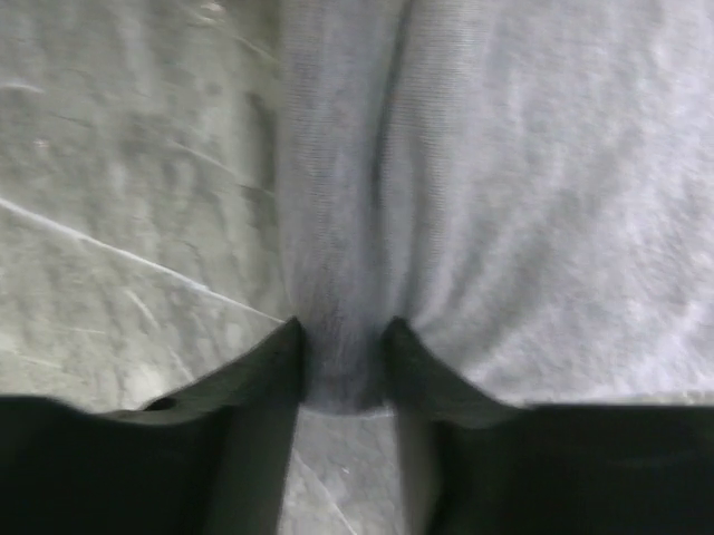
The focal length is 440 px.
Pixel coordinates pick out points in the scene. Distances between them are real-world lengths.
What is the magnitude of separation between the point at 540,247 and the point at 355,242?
0.200 feet

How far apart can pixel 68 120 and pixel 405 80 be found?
0.327ft

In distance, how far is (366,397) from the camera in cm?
15.8

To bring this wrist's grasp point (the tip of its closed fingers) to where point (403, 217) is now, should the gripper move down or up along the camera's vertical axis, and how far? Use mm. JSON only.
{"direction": "up", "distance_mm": 33}

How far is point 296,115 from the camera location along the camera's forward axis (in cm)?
12.6

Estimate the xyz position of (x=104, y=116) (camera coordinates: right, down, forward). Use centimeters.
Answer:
(-7.7, -4.4, 12.8)

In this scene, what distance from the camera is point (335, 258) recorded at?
0.139m

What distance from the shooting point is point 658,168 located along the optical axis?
135 millimetres

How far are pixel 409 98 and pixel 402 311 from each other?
6.8 centimetres

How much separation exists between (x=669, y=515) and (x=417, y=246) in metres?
0.115

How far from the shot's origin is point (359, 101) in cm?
12.6

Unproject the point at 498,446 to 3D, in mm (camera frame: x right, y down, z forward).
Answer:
(14, 19, 45)

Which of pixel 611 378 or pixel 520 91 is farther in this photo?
pixel 611 378

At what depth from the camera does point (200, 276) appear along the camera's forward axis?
14.7 cm

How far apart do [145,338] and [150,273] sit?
2.5 centimetres

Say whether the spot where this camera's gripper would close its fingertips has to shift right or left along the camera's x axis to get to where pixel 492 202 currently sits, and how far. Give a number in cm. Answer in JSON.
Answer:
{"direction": "right", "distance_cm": 4.5}

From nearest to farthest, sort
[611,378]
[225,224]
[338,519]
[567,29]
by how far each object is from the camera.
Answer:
[567,29], [225,224], [611,378], [338,519]

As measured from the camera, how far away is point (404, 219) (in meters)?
0.139

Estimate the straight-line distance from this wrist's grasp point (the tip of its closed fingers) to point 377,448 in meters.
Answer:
0.061

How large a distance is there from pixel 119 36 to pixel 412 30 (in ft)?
0.266

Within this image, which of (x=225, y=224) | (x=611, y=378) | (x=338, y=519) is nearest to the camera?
(x=225, y=224)

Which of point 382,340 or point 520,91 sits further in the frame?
point 382,340

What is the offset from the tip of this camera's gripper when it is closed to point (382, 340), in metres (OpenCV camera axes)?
(0.011, 0.007, 0.001)

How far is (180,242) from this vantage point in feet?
0.466

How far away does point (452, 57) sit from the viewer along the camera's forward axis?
12.2 centimetres

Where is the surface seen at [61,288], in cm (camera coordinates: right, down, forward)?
(-10.3, 0.8, 14.7)

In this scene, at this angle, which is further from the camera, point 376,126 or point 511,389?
point 511,389
